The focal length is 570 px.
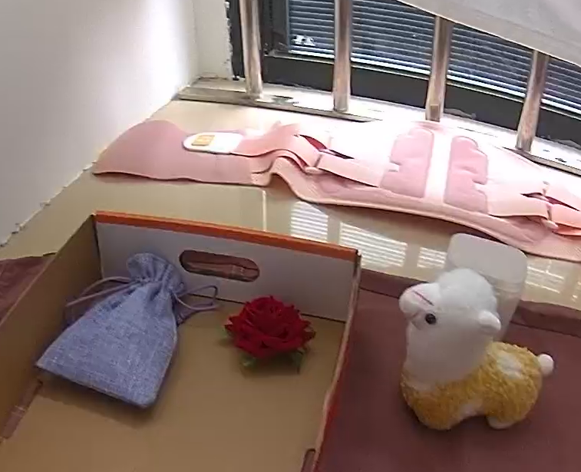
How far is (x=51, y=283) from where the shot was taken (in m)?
0.41

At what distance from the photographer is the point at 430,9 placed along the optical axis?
2.068ft

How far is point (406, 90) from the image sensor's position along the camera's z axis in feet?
2.79

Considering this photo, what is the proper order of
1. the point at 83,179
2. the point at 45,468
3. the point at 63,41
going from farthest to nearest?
1. the point at 83,179
2. the point at 63,41
3. the point at 45,468

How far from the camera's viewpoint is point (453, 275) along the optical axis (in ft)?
1.15

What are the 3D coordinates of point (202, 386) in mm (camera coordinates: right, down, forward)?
(-64, 110, 405)

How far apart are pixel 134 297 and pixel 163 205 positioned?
0.723 feet

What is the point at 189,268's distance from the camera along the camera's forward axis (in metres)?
0.47

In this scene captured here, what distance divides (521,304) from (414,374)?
171mm

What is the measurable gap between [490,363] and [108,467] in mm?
269

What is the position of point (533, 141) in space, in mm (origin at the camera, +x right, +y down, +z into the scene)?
(357, -151, 782)

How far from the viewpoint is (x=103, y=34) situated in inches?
26.59

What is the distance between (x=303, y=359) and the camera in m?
0.43

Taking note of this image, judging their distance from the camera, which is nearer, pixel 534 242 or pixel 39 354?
pixel 39 354

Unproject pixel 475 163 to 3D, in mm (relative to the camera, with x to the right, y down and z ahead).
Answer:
(236, -99, 703)

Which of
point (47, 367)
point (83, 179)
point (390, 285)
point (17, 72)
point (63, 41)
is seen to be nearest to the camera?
point (47, 367)

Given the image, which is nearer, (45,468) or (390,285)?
(45,468)

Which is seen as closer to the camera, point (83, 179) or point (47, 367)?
point (47, 367)

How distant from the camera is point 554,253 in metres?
0.57

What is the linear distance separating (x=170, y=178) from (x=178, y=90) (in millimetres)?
286

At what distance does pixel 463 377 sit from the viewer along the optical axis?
358 mm

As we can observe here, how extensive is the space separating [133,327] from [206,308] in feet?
0.28

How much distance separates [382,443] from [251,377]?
10.9cm
